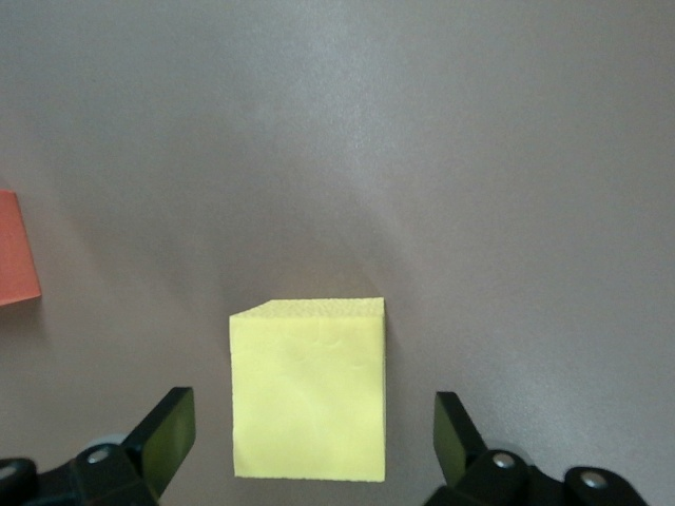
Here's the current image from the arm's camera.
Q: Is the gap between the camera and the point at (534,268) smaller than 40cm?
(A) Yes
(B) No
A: (A) Yes
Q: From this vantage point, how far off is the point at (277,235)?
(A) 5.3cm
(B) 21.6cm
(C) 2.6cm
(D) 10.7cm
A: (B) 21.6cm
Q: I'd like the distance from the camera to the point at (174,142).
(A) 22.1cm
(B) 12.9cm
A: (A) 22.1cm
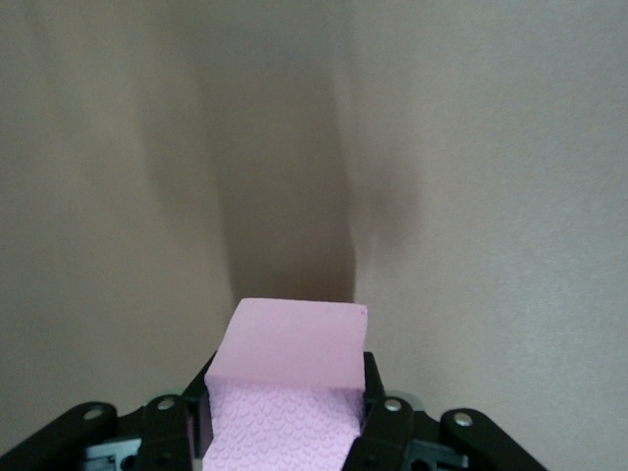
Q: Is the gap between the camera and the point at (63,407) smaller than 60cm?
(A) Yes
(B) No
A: (A) Yes
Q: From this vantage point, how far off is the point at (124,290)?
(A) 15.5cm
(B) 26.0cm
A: (B) 26.0cm
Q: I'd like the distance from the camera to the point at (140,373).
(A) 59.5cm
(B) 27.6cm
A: (B) 27.6cm
